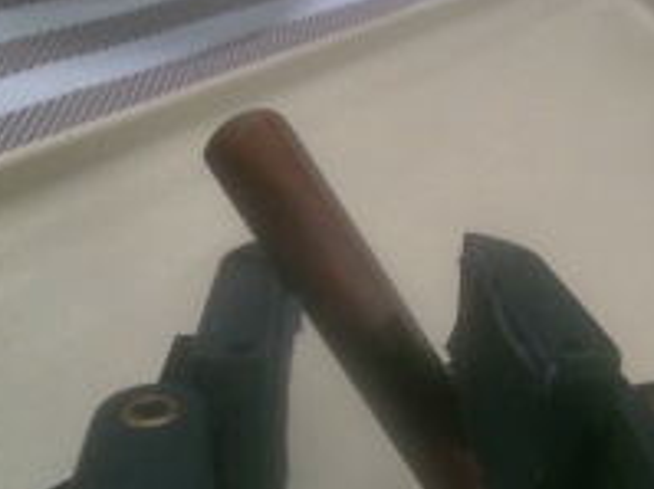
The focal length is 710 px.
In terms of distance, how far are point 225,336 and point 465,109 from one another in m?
0.18

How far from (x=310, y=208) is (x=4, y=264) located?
83 mm

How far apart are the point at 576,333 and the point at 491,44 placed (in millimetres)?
211

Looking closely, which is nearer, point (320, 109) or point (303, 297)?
point (303, 297)

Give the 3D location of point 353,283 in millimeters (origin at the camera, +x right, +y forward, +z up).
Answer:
(3, 89, -5)

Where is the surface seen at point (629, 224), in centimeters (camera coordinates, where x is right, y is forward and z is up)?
(9.8, 23.4, 0.6)

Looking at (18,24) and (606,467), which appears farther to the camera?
(18,24)

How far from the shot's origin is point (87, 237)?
153 millimetres

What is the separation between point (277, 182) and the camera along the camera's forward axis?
0.287 ft

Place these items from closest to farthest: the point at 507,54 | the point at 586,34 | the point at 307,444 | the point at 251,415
the point at 251,415, the point at 307,444, the point at 507,54, the point at 586,34

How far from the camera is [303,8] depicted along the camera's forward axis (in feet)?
0.79

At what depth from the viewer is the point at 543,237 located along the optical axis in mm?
214

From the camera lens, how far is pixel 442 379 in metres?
0.09

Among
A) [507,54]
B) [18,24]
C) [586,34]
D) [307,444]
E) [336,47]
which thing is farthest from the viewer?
[586,34]

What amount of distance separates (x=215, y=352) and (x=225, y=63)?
0.497ft

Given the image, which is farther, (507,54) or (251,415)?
(507,54)

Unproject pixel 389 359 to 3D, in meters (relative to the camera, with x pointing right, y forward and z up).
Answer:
(0.008, 0.090, -0.015)

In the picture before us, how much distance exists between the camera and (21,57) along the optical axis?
0.591 feet

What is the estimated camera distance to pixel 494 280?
0.295ft

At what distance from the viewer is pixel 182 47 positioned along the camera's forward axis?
20.7cm

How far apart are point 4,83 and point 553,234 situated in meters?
0.16

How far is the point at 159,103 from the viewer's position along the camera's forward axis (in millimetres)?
171

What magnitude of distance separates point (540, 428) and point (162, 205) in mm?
114
